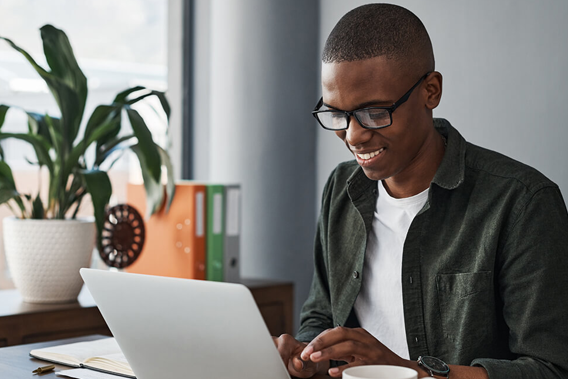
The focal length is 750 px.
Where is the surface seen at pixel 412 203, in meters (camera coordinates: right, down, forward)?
(0.28, 0.03, 1.61)

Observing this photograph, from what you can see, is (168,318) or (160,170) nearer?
(168,318)

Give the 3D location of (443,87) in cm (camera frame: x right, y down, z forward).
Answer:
(51, -33, 240)

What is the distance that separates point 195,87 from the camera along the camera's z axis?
10.4 feet

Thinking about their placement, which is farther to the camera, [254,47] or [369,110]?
[254,47]

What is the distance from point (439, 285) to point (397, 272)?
118 mm

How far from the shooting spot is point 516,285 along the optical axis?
135 cm

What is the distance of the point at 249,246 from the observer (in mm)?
2908

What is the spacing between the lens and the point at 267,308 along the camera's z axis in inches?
102

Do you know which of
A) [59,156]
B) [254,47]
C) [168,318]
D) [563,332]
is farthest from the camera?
[254,47]

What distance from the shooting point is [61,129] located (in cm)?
223

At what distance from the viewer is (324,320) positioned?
5.59 feet

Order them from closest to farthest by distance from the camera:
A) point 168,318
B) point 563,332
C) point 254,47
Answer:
point 168,318
point 563,332
point 254,47

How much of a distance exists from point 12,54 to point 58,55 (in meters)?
0.59

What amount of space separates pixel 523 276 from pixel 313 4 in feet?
5.75

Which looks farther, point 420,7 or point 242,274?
point 242,274

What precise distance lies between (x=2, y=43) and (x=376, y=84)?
176 cm

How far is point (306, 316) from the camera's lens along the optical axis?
68.6 inches

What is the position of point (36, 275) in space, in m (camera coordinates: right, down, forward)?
(-0.72, 0.25, 2.19)

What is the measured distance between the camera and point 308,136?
2845 mm

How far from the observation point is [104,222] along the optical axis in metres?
2.20

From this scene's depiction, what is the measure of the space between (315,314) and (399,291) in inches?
9.3

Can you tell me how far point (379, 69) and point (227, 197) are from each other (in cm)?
129
